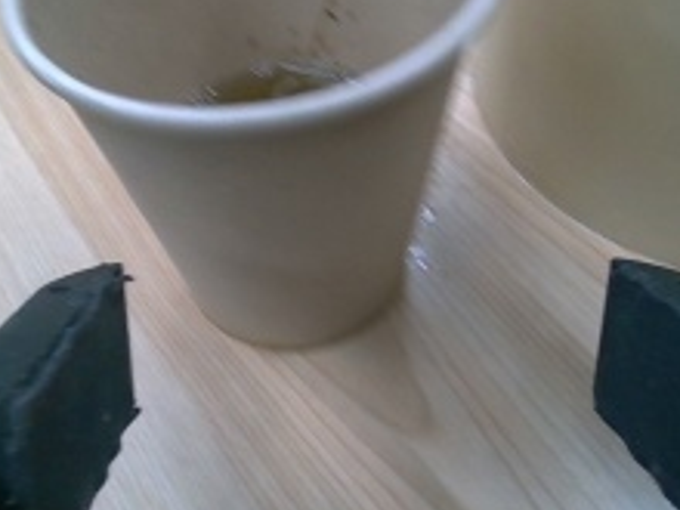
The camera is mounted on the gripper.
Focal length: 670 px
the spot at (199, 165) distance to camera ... 8.7cm.
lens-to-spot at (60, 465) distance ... 6.6cm.
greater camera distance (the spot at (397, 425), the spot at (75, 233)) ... The spot at (75, 233).
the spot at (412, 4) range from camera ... 12.5cm.
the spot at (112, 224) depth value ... 17.2cm.
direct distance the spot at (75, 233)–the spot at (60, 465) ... 11.6cm.
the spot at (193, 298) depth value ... 15.9cm.
